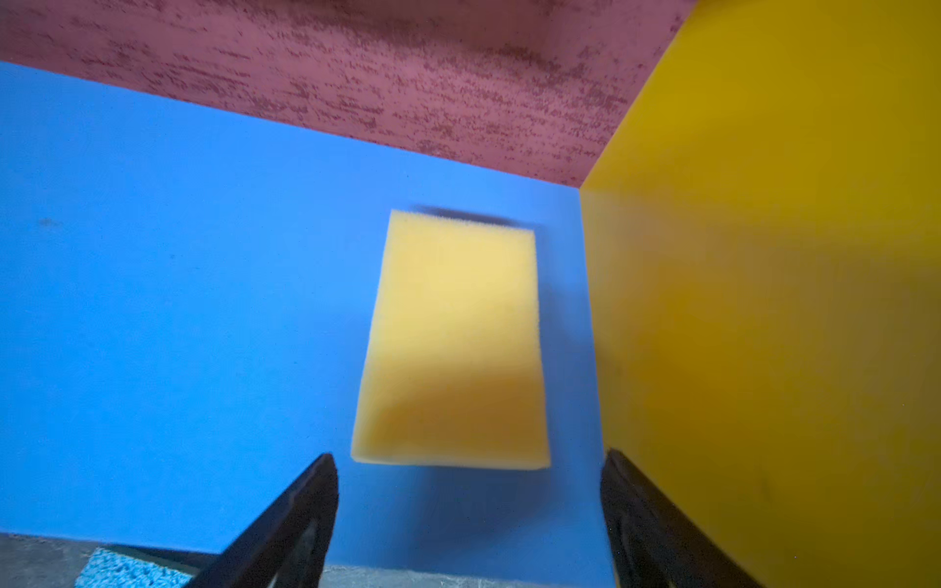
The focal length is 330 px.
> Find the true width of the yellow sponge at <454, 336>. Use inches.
To fit around the yellow sponge at <454, 336>, the fingers should spread 2.8 inches.
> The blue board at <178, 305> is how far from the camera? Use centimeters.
Along the camera's viewing axis, the blue board at <178, 305> is 14.7 centimeters out.
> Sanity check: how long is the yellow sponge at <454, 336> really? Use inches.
The longest visible dimension of the yellow sponge at <454, 336> is 3.9 inches.
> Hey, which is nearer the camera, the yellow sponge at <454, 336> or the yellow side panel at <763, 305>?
Depth-wise, of the yellow sponge at <454, 336> and the yellow side panel at <763, 305>, the nearer is the yellow side panel.
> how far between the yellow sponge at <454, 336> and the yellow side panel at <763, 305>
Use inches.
Measured in 3D, the distance from the yellow sponge at <454, 336> to the yellow side panel at <763, 305> is 3.9 inches.
